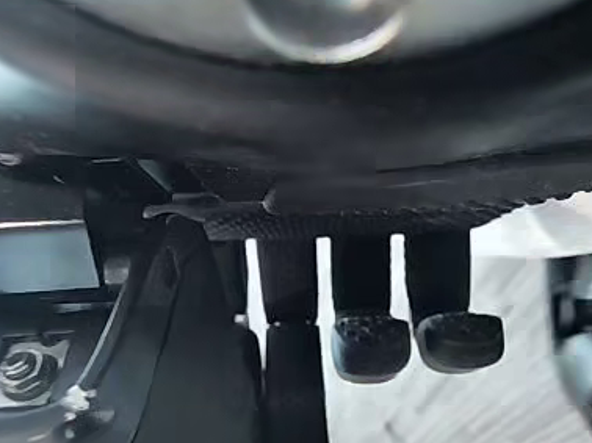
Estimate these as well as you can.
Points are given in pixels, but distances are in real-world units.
est. distance the point at (58, 299) to the point at (39, 277):
4 millimeters.
the point at (243, 254) depth value:
108 millimeters.
distance from camera to the point at (47, 326):
59 millimeters.
sensor-to-point at (187, 271) distance:
71 millimeters.
front-most of the point at (39, 277), the point at (235, 426):
The point at (39, 277).
